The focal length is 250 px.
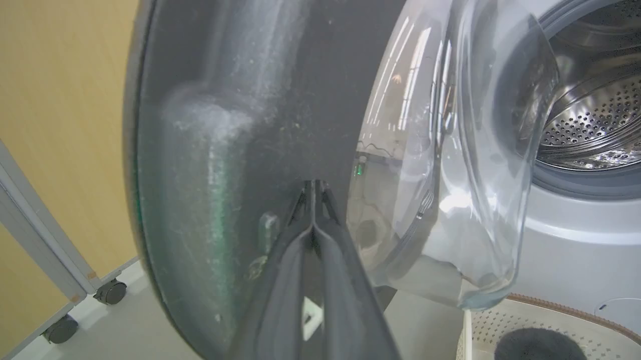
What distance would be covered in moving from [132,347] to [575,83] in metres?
1.019

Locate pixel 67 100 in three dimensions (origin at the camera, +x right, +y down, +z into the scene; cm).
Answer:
(-44.8, -13.2, 41.7)

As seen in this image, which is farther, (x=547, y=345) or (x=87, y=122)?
(x=87, y=122)

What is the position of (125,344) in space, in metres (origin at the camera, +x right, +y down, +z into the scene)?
(-0.443, 0.397, 0.539)

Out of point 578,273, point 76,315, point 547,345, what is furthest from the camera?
point 76,315

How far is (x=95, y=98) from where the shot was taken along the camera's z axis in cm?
45.4

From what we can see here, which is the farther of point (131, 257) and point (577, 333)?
point (131, 257)

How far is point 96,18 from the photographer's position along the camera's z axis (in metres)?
0.407

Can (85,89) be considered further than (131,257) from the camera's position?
No

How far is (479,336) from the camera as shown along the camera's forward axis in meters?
0.463

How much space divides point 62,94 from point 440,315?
883mm

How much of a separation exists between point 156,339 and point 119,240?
253mm

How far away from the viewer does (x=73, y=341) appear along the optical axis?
21.36 inches

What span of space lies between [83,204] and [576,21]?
931 millimetres

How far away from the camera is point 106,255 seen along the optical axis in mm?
569

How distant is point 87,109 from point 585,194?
92.9 cm

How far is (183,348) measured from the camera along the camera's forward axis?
53.2 cm

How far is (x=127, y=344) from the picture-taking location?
1.773ft

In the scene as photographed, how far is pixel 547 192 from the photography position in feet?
1.424

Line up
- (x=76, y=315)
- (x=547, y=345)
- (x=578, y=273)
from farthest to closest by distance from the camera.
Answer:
(x=76, y=315) > (x=578, y=273) > (x=547, y=345)

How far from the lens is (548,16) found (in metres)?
0.327

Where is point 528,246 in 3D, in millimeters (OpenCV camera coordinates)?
(436, 150, 484)

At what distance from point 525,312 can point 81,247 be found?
0.918 meters
